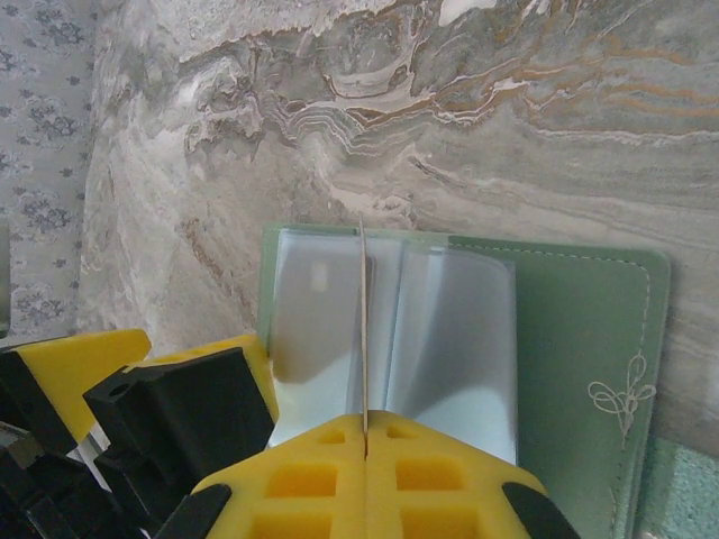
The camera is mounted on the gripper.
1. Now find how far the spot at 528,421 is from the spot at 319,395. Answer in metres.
Somewhere around 0.077m.
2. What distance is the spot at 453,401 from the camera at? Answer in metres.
0.121m, roughly.
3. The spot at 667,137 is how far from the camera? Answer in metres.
Approximately 0.098m.
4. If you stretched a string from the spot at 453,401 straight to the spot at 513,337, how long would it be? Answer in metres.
That's roughly 0.025m.
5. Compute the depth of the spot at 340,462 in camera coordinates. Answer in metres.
It's 0.070m away.
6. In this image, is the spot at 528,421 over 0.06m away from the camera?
Yes
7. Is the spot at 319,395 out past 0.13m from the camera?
Yes
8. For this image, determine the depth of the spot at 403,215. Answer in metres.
Somewhere near 0.155m.
